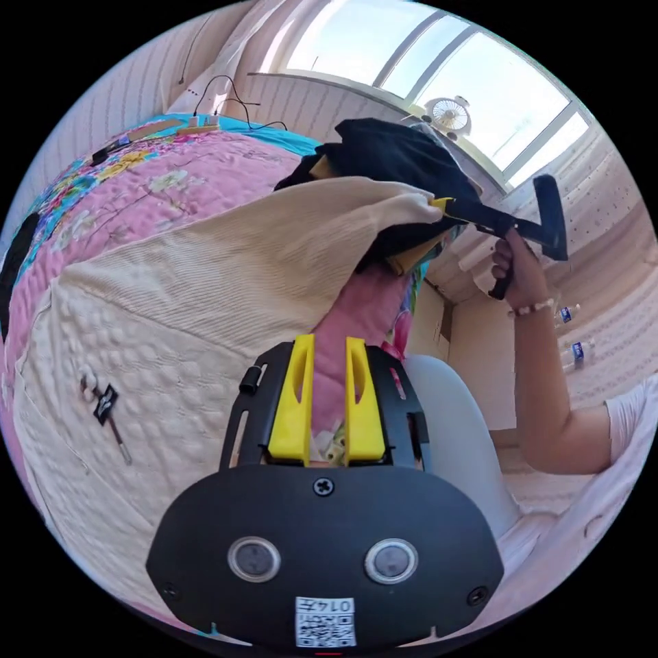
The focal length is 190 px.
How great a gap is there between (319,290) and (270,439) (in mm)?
231

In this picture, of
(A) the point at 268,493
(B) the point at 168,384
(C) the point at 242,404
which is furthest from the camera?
(B) the point at 168,384

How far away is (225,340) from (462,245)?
1400 mm

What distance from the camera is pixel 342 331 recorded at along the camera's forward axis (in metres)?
0.284

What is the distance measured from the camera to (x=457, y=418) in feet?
0.773

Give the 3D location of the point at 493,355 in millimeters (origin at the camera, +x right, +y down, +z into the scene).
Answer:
(970, 114, 904)

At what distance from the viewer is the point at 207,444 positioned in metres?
0.157

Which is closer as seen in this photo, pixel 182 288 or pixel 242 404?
pixel 242 404

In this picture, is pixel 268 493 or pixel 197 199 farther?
pixel 197 199

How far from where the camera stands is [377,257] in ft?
1.001

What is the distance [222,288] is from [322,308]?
13.9 cm

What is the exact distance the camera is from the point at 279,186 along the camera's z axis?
0.899 ft

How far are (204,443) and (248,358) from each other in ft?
0.347

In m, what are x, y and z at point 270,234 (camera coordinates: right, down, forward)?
(-0.087, -0.148, 0.250)

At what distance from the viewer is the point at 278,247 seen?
0.839 feet

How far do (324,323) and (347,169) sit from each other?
0.767 feet

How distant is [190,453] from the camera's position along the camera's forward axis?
0.147 meters

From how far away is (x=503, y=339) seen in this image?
0.872m

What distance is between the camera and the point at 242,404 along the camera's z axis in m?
0.075

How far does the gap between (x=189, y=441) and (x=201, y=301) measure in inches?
6.27

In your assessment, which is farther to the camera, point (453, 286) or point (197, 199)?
point (453, 286)

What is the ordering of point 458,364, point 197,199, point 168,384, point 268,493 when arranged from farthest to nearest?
point 458,364
point 197,199
point 168,384
point 268,493

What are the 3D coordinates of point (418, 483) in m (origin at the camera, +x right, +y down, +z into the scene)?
(0.027, 0.045, 0.045)
